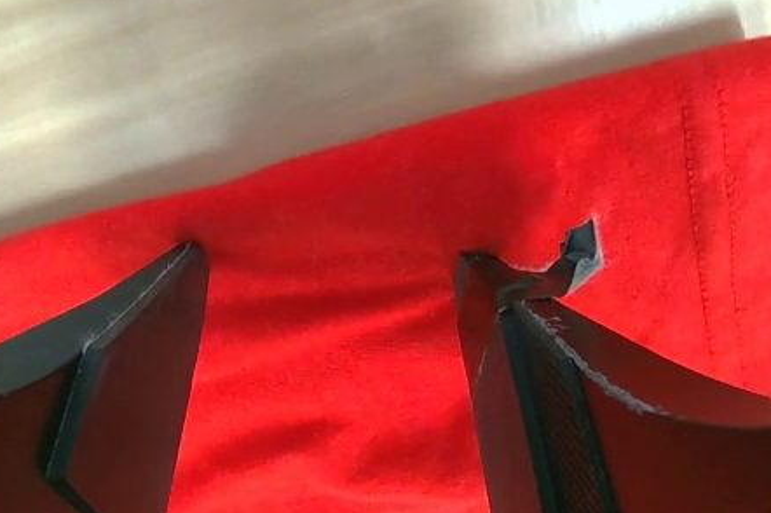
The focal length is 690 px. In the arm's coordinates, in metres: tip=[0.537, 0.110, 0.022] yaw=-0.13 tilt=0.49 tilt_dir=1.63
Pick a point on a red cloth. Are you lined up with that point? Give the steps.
Red cloth: pixel (328, 482)
Going straight down, the gripper lands at: (328, 266)
Offset right in the image ~ 0.001 m
Offset up in the image ~ -0.056 m
Image right, in the arm's axes = (cos(yaw), sin(yaw)) = (cos(-0.13), sin(-0.13)) = (0.992, -0.130)
Image up, in the arm's axes = (-sin(yaw), cos(yaw)) = (0.130, 0.992)
Move = offset right * image right + offset up * image up = 0.001 * (0.992, -0.130) + (-0.056) * (0.130, 0.992) = (-0.006, -0.056) m
New position = tip + move = (0.537, 0.110) + (-0.006, -0.056) = (0.531, 0.054) m
Distance to move = sqrt((-0.006)**2 + (-0.056)**2) = 0.056 m
Lined up (within 0.02 m)? 0.056 >= 0.02, so no
